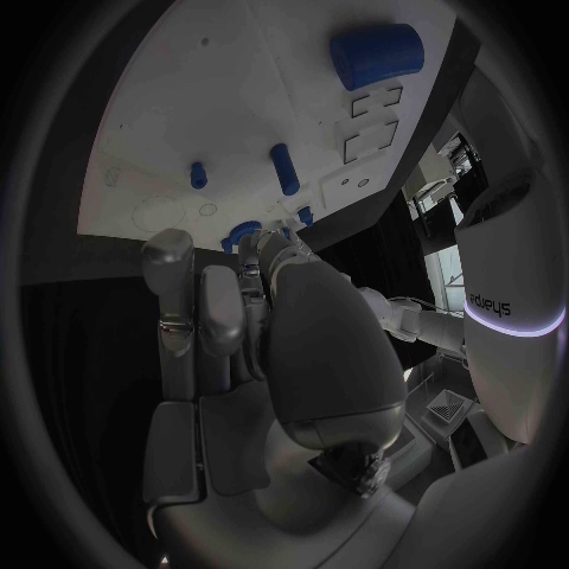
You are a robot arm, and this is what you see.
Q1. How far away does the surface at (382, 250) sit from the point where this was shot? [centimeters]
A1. 144.8 centimeters

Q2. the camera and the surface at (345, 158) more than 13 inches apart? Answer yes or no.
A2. no

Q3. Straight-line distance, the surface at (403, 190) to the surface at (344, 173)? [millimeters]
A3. 1639 millimeters

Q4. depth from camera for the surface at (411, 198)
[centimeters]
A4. 116.3 centimeters

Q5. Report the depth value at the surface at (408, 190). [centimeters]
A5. 115.7 centimeters

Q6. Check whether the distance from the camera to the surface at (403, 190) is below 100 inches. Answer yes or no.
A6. yes

